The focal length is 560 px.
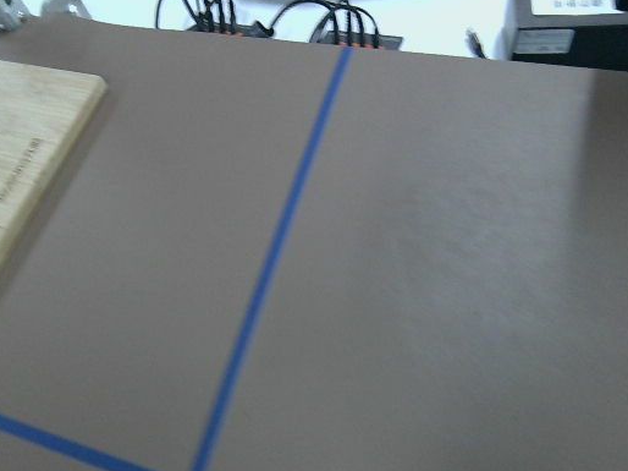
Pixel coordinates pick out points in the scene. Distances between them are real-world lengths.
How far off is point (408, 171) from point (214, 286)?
18.0 cm

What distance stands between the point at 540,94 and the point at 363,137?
5.92 inches

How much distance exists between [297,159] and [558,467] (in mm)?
293

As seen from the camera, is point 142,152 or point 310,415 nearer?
point 310,415

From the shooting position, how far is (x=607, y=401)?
0.360 m

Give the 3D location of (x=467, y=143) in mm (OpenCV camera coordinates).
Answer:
(124, -75, 467)

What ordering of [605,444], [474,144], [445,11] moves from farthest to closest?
1. [445,11]
2. [474,144]
3. [605,444]

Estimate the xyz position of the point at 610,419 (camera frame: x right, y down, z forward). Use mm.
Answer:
(181, 112, 354)

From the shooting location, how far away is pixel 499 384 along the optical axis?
14.66 inches

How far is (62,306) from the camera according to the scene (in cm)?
44.2

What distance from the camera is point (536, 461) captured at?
0.348 metres

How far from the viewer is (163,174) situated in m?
0.493

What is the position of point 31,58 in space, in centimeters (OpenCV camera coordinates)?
(-30.1, -18.9, 58.7)

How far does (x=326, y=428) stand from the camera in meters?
0.372

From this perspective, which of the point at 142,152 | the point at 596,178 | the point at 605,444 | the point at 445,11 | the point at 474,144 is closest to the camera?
the point at 605,444

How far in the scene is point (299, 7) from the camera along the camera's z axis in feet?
2.300

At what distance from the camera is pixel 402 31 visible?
2.226ft

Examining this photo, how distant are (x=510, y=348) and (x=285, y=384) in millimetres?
153

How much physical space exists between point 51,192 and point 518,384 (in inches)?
16.19

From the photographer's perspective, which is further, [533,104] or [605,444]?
[533,104]

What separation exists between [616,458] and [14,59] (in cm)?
64.3

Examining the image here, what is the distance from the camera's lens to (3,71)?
1.864 feet

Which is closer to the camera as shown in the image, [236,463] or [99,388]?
[236,463]
